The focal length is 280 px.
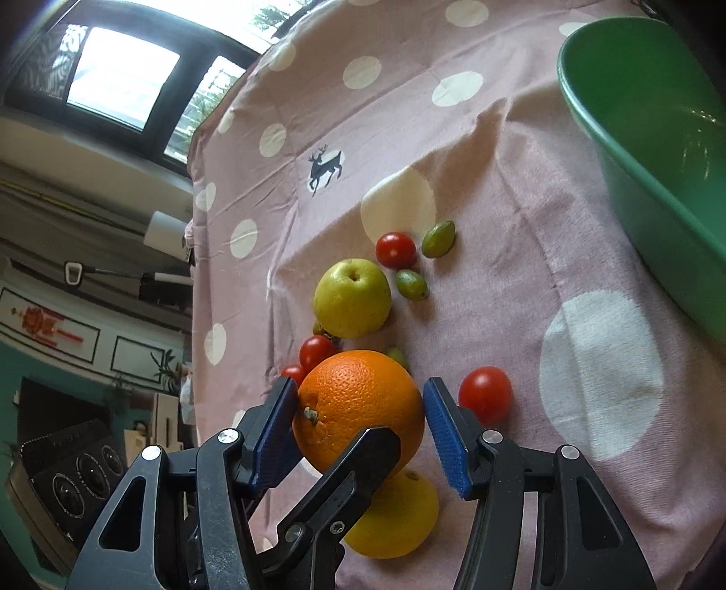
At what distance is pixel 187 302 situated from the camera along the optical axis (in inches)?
48.07

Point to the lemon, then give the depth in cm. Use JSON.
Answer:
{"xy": [393, 515], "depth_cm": 10.4}

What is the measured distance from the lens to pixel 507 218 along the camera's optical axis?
139 mm

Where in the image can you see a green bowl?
(654,150)

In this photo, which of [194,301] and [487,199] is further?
[194,301]

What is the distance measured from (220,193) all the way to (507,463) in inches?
23.30

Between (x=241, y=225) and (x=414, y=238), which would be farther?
(x=241, y=225)

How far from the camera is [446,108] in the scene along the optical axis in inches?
8.68

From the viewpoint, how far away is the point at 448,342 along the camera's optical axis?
0.528 ft

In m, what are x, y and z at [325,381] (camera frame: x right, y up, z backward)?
(-0.015, -0.029, -0.110)

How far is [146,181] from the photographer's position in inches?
36.48

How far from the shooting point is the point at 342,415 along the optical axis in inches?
3.96

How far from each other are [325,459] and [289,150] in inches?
17.85

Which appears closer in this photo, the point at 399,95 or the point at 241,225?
the point at 399,95

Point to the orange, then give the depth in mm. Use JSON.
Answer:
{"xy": [359, 409], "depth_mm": 101}

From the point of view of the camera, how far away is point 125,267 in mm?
1161

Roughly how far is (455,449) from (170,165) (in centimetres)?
151.9

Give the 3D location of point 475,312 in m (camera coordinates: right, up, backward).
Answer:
(0.065, -0.001, -0.151)

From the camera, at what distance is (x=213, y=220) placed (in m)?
0.480

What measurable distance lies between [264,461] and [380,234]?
188mm
